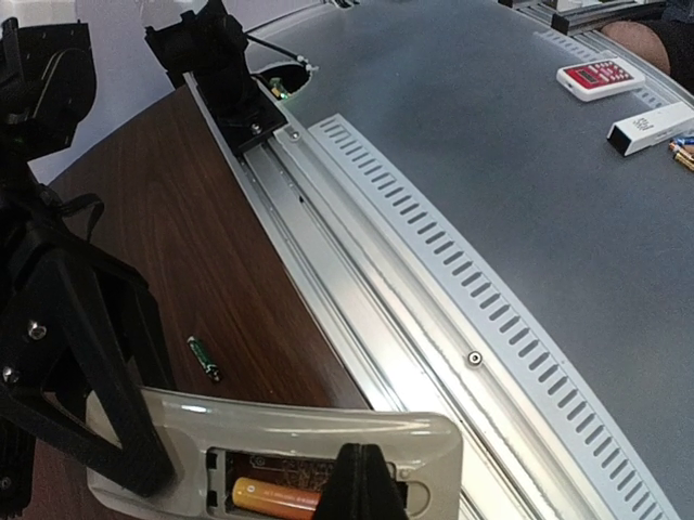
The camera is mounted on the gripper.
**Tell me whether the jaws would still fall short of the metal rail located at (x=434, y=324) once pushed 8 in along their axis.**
no

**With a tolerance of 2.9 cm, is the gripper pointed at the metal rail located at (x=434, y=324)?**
no

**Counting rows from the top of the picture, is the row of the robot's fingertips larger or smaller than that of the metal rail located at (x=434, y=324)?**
larger

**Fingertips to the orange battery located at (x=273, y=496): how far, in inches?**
1.1 in

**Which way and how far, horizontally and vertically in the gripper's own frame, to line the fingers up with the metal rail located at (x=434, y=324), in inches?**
2.0 in to the right and 2.0 in down

